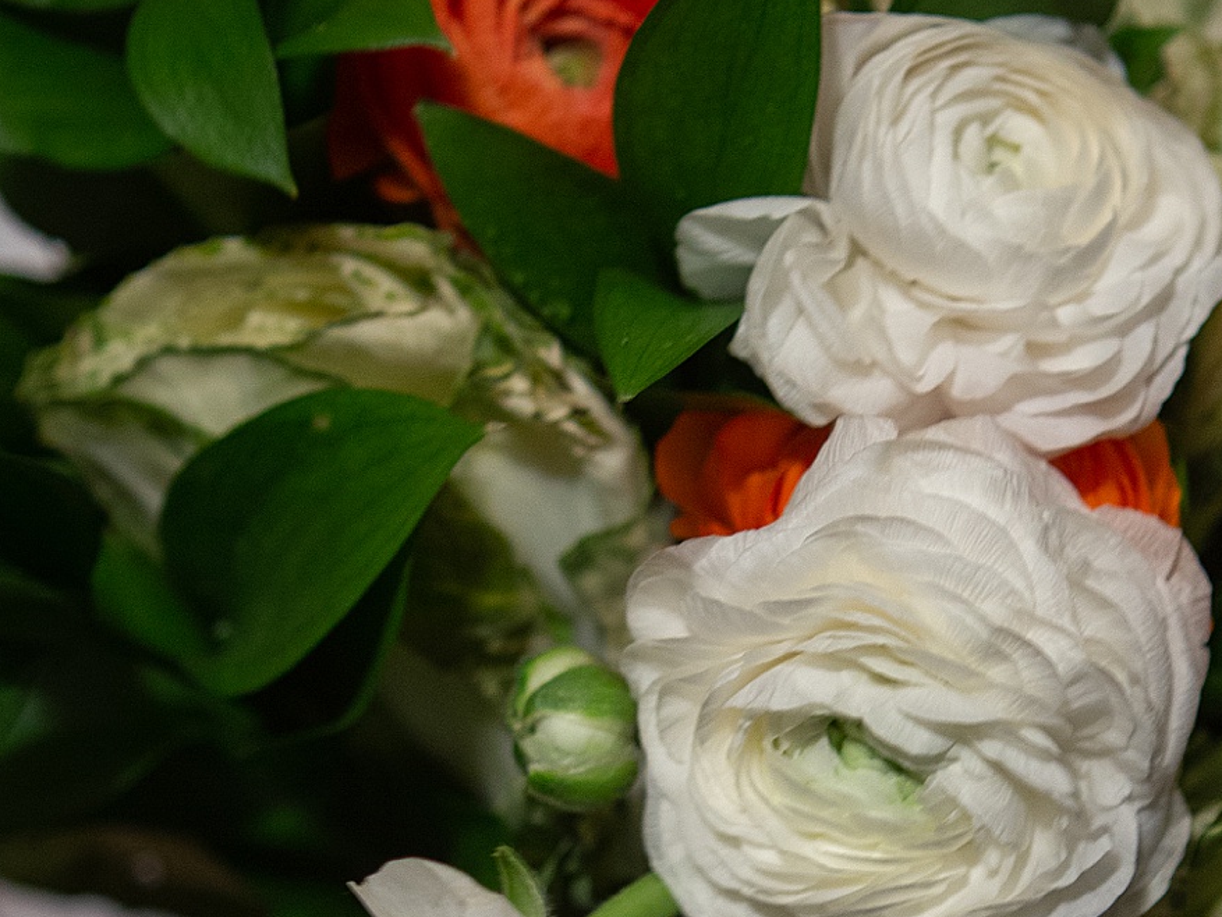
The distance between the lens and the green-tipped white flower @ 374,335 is 40 cm.
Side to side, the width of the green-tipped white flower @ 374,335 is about 5 cm.
